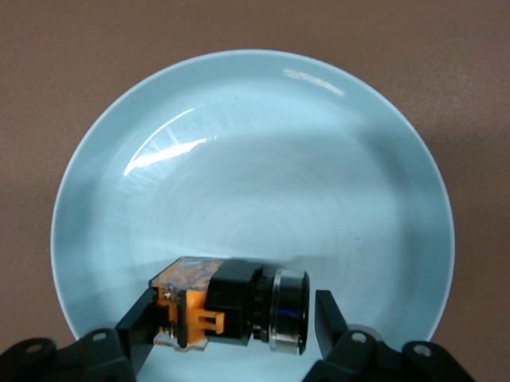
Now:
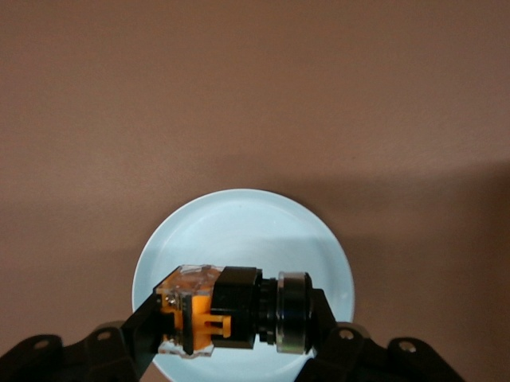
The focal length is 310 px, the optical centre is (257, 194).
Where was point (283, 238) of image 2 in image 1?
[317, 150]
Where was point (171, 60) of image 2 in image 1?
out of view
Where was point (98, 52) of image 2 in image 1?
out of view
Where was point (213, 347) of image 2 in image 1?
moved
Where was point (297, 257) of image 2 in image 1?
[345, 183]
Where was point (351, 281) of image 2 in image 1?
[447, 219]
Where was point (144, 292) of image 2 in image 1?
[78, 261]
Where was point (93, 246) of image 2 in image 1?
out of view
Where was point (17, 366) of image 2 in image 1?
on the gripper
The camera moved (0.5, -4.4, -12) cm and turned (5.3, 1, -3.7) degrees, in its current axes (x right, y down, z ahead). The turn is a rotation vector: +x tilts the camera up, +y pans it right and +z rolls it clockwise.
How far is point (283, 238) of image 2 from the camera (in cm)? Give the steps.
Same point in image 1: (317, 150)
Lens distortion: small
Without the rotation = (317, 150) rotated by (-5.3, -1, 3.7) degrees = (313, 183)
Shift in y = 183 - 238 = -55 px
Pixels from centre = 183 - 194 = -11 px
Depth = (focal length × move down - pixels from centre × move ahead) / shift = (310 × (-4.4) - (-11) × (-12)) / (-55) = (-1364 - 132) / (-55) = -1496 / (-55) = 27.2 cm
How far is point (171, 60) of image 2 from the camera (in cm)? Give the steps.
Same point in image 1: out of view, so can't triangulate
Estimated depth ≈ 27.1 cm
